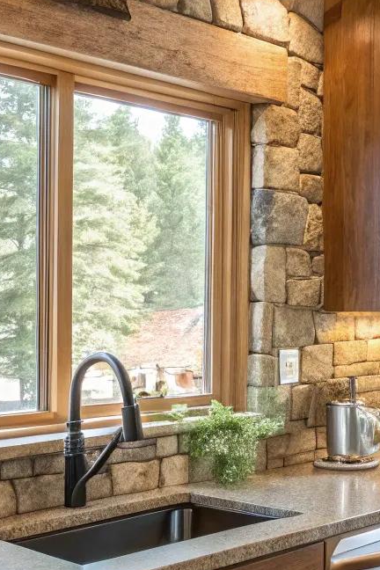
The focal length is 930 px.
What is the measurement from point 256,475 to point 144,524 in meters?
0.55

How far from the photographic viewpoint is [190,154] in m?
3.03

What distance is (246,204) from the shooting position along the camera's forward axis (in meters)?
3.10

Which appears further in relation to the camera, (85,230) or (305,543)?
(85,230)

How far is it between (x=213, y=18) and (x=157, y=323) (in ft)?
3.12

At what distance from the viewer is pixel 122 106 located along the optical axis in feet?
9.24

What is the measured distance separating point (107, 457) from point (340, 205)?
1343 millimetres

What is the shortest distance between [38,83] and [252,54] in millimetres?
754

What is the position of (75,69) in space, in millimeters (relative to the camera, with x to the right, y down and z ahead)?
(-319, -596, 2588)

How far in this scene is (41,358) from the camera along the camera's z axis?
2.57 m

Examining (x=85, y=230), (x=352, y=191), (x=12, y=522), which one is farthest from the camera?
(x=352, y=191)

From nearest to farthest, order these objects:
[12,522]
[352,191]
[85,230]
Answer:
[12,522]
[85,230]
[352,191]

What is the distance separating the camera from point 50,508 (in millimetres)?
2357

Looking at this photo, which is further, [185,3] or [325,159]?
[325,159]

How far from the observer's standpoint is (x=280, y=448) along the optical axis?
3079 millimetres

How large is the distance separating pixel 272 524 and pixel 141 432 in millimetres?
399

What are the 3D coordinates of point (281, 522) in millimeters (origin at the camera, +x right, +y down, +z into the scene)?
(226, 594, 2292)

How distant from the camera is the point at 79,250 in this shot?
8.77 ft

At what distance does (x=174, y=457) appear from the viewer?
2.72 meters

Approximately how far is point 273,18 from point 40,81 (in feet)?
2.99

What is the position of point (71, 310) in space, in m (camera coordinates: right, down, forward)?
(-0.34, 0.07, 2.62)

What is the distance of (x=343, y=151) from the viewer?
10.6 feet
